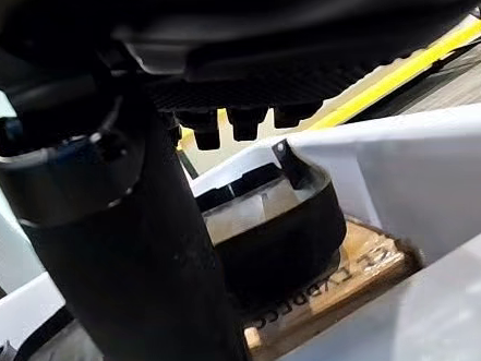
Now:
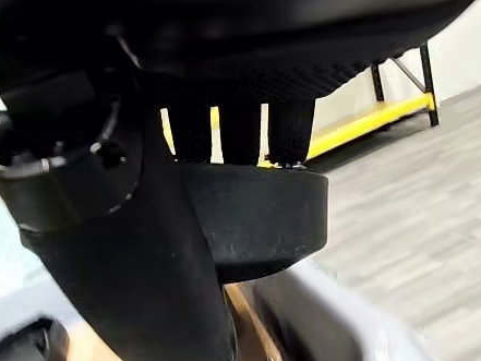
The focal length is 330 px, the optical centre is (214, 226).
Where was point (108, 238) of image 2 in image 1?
on the gripper
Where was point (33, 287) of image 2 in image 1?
hidden
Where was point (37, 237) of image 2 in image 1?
on the gripper
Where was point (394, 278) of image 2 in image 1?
out of view
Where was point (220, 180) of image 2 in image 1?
moved
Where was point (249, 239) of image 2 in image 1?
moved
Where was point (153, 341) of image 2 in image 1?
on the gripper
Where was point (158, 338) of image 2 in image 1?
on the gripper
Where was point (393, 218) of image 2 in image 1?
hidden
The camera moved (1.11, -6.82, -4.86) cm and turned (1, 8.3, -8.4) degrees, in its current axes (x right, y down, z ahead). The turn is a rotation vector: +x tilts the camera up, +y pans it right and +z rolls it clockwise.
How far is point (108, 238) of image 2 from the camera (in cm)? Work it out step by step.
Match in image 1: it moves with the camera, so can't triangulate
Estimated depth ≈ 6.4 cm
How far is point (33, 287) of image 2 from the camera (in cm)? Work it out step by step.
Match in image 1: hidden, so can't triangulate
Estimated depth ≈ 43.8 cm
